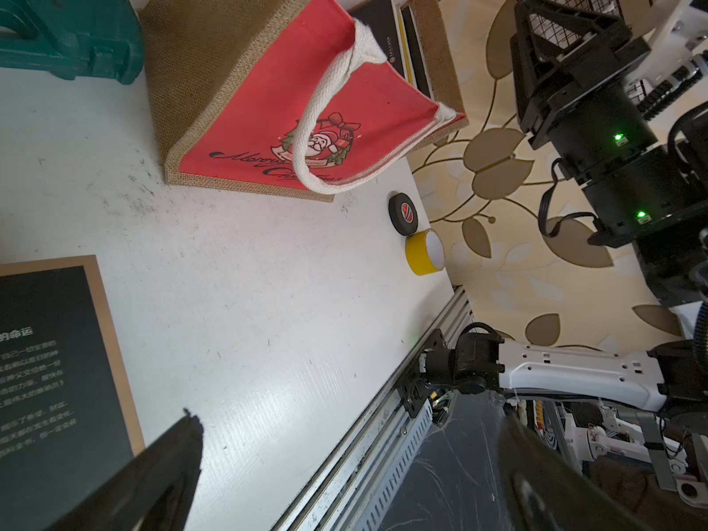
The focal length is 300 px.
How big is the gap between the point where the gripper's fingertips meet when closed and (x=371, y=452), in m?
0.402

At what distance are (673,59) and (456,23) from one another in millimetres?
533

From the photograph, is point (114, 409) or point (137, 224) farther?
point (137, 224)

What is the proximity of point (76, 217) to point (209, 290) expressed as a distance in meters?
0.124

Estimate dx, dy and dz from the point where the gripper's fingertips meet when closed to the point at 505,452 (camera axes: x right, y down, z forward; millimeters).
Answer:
(47, 2, -6)

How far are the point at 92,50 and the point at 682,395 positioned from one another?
0.706 m

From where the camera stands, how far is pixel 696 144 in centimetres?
22.1

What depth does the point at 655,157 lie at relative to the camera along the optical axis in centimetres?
23.8

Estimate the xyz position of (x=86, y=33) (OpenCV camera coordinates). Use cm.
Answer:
(-22.2, -17.9, 24.0)

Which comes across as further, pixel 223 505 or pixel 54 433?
pixel 223 505

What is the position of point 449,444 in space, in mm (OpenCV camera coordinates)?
(191, 334, 594)

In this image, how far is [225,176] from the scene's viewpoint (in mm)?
347

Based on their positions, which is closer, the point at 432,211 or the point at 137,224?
the point at 137,224

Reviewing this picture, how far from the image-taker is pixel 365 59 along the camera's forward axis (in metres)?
0.213

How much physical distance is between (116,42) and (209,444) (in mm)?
356

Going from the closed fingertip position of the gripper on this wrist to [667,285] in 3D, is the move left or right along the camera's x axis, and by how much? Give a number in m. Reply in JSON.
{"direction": "right", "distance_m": 0.266}

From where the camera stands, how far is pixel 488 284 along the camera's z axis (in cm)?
79.1

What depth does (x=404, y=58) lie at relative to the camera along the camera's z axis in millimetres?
344

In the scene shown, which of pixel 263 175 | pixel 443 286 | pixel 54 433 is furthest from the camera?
pixel 443 286

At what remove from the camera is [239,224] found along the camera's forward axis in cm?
36.5

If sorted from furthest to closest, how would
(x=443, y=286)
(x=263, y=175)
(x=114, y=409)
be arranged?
(x=443, y=286) → (x=263, y=175) → (x=114, y=409)

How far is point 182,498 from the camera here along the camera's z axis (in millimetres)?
83

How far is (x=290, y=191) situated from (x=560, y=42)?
0.333m

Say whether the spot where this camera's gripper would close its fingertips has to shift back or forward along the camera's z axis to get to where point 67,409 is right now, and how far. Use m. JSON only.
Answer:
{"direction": "forward", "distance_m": 0.064}

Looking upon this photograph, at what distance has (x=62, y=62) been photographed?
0.800 ft

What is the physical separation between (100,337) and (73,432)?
0.157 ft

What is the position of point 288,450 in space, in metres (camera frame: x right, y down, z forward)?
(-0.077, 0.203, 0.346)
